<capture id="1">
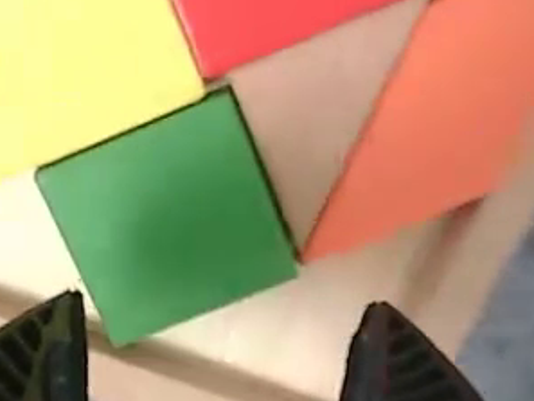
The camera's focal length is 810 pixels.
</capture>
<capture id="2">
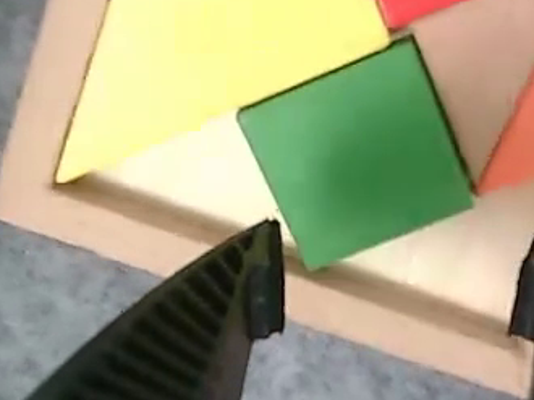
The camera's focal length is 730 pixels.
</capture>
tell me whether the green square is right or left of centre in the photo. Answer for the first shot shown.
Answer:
left
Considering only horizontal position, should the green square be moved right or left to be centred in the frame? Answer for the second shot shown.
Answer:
left
